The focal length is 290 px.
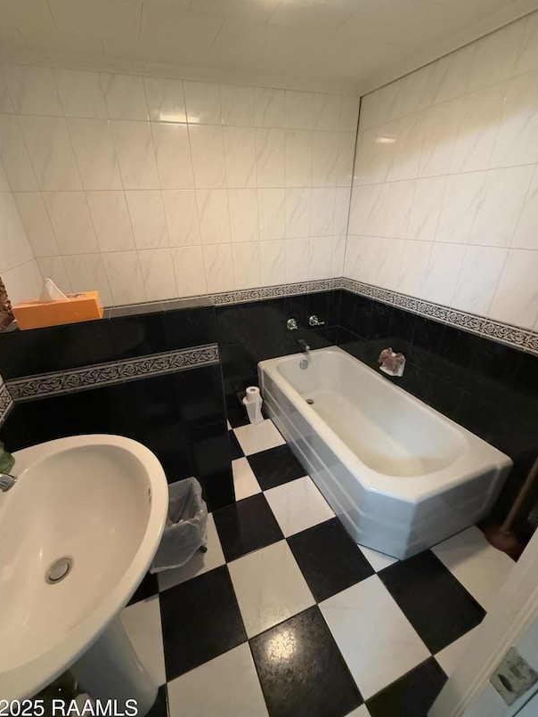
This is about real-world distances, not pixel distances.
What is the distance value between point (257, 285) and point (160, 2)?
1.31m

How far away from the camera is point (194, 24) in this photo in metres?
1.12

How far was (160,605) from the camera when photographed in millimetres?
1172

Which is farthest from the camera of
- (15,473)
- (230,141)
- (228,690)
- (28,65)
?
(230,141)

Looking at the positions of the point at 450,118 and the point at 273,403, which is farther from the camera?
the point at 273,403

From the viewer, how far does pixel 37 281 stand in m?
1.54

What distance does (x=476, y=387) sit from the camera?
1462 millimetres

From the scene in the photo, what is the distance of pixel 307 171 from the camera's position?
1.90 m

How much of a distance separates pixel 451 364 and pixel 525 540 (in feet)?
2.82

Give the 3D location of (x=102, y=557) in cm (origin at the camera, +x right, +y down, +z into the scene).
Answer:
(-43, 51, 72)

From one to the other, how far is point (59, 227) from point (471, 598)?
2576 mm

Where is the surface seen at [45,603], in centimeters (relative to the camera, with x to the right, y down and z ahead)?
(-50, 55, 63)

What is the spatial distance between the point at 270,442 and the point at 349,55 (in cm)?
216

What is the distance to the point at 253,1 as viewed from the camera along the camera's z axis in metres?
1.01

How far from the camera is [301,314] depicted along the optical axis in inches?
89.9

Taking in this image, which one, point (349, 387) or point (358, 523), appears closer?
point (358, 523)

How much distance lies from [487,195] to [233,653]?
6.94 ft

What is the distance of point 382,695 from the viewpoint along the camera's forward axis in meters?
0.94

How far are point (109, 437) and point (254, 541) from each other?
0.93 metres

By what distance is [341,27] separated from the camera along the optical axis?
3.87 feet

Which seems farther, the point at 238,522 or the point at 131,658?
the point at 238,522

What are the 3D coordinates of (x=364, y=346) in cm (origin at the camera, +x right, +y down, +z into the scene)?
(72, -9, 219)

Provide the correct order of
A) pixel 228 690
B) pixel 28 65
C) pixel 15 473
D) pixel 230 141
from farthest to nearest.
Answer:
pixel 230 141 → pixel 28 65 → pixel 228 690 → pixel 15 473
